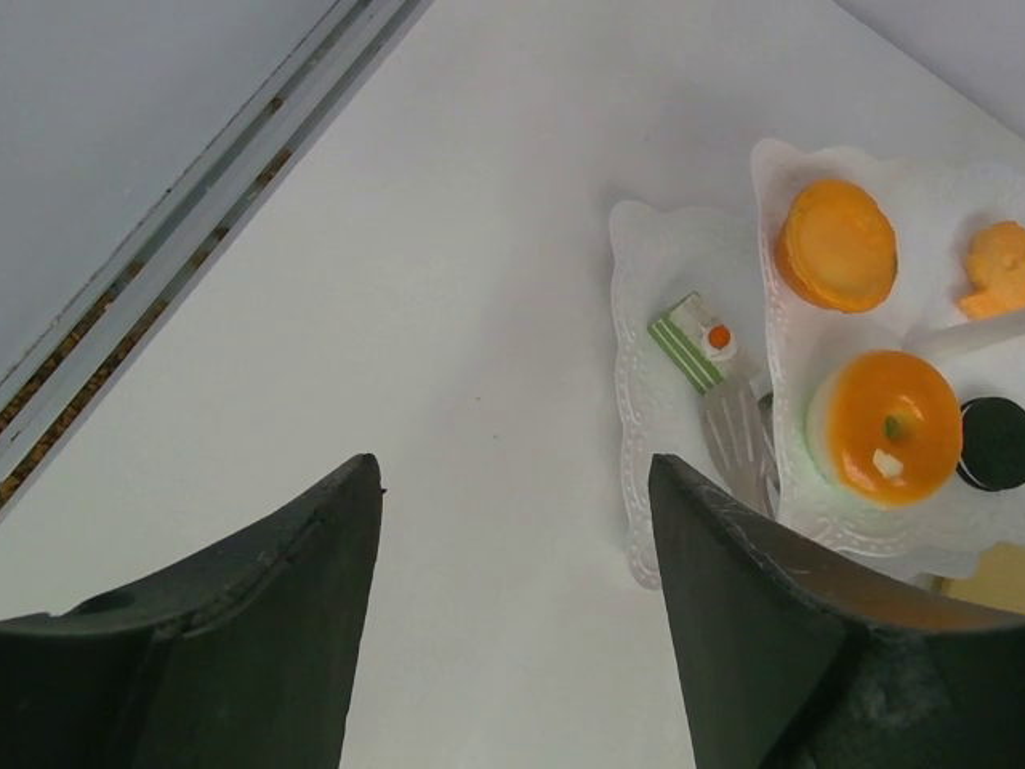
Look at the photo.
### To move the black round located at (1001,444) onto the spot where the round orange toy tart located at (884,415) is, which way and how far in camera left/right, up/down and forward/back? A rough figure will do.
3 inches to the left, then 1 inch up, then 1 inch back

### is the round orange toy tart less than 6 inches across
Yes

